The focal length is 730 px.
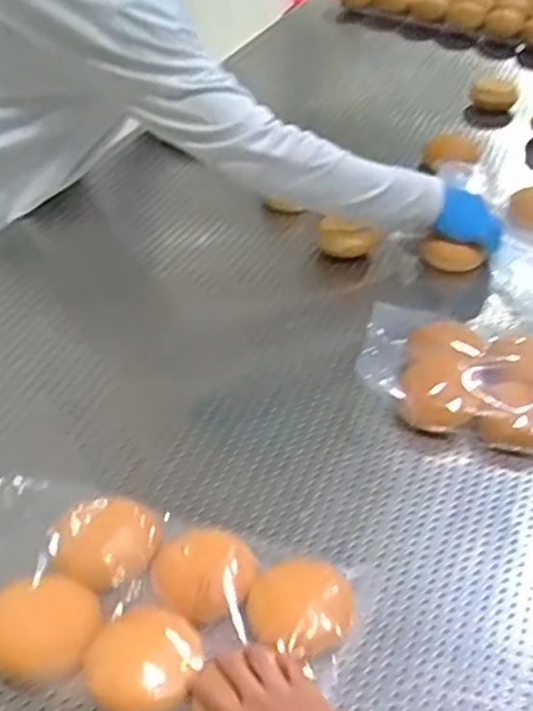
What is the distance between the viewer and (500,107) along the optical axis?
1686mm

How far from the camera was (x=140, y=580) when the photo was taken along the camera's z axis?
0.67 meters

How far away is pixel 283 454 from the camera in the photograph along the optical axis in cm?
85.1

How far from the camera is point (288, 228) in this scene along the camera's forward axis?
4.030 feet

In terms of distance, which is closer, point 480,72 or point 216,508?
point 216,508

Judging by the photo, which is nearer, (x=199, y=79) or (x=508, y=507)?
(x=508, y=507)

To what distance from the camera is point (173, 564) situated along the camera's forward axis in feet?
2.22

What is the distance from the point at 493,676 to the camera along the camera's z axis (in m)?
0.60

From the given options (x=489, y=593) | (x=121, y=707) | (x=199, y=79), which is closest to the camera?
(x=121, y=707)

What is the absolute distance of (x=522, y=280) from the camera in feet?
3.60

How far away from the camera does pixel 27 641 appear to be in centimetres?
67.6

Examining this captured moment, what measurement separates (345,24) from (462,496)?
186.9 centimetres

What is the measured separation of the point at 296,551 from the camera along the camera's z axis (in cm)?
72.8

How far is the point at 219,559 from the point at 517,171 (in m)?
1.04

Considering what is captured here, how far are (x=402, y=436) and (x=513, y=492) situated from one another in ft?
0.47

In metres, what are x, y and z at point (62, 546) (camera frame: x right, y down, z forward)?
(-0.190, 0.182, 0.693)

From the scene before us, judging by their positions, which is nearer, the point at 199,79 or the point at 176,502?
the point at 176,502

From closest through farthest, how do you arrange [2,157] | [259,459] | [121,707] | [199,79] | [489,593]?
[121,707]
[489,593]
[259,459]
[199,79]
[2,157]

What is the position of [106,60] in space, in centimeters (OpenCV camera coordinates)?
(-18.9, -35.3, 102.0)

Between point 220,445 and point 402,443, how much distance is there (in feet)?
0.71

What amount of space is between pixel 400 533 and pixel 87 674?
1.089 ft

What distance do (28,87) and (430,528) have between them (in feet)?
2.71

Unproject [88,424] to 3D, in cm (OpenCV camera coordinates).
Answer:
(-22.6, 9.4, 97.6)
